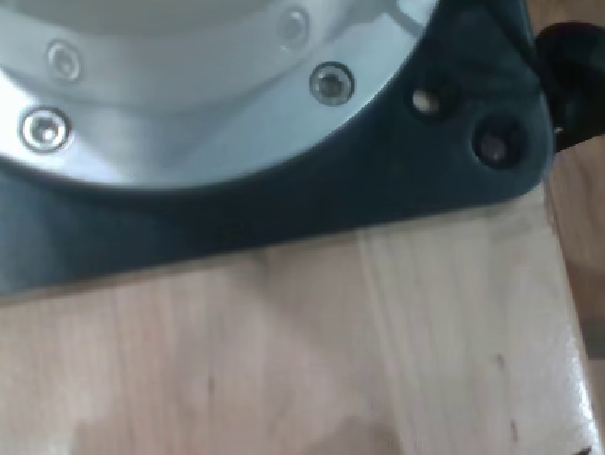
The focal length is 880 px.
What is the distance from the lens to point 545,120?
182 mm

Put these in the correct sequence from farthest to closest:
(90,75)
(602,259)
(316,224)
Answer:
(602,259) → (316,224) → (90,75)

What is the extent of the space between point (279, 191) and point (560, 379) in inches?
2.73

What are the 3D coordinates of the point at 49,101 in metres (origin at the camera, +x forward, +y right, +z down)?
(0.163, -0.046, -0.023)

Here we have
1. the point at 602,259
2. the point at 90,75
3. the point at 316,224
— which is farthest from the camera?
the point at 602,259

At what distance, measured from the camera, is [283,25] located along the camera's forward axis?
0.152 meters

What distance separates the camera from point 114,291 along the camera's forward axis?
0.175m

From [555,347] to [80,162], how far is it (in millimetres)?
101

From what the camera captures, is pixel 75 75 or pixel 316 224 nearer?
pixel 75 75

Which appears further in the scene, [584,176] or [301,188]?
[584,176]

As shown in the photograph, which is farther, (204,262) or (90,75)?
(204,262)

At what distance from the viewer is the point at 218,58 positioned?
0.500ft

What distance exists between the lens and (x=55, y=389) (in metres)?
0.172

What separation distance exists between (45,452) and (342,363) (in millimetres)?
59

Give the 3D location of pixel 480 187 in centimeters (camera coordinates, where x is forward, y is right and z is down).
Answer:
(17.9, 3.6, -0.8)

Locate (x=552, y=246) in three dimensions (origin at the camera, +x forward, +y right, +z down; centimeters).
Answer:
(18.4, 5.2, 0.4)

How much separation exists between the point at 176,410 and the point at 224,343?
1.6cm

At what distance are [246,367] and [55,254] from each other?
4.3cm

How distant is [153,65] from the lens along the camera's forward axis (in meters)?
0.149

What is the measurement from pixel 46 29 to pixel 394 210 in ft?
0.244

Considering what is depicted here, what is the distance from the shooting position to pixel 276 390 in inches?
6.87

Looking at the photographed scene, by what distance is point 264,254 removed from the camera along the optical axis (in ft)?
0.585

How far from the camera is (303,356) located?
0.577 feet
